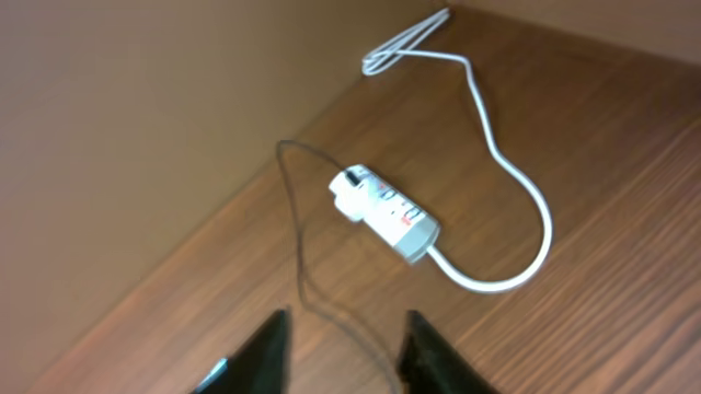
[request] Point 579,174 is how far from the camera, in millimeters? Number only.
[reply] 455
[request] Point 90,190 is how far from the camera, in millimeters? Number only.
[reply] 599
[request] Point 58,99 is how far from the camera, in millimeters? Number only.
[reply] 507
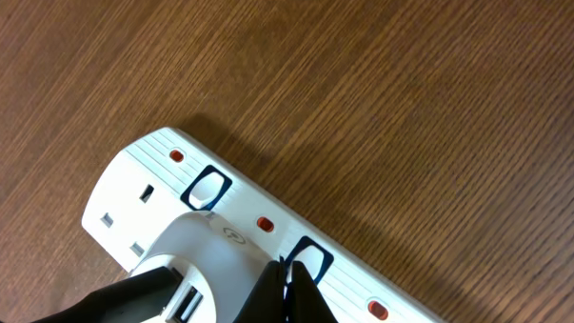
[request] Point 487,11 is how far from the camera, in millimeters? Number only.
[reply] 136
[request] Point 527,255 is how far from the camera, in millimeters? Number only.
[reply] 121
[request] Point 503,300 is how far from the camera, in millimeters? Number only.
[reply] 121
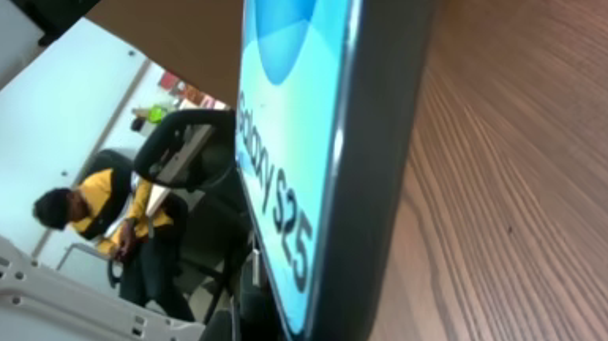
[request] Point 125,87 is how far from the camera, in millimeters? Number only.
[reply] 2328
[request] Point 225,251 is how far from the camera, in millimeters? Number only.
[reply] 2719
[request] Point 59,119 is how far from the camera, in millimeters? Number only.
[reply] 2370
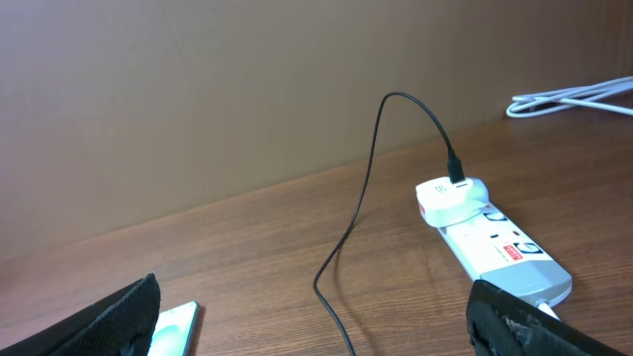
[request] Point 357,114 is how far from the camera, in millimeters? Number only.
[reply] 590
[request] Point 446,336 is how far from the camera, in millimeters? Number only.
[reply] 262
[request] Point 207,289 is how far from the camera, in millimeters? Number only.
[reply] 420
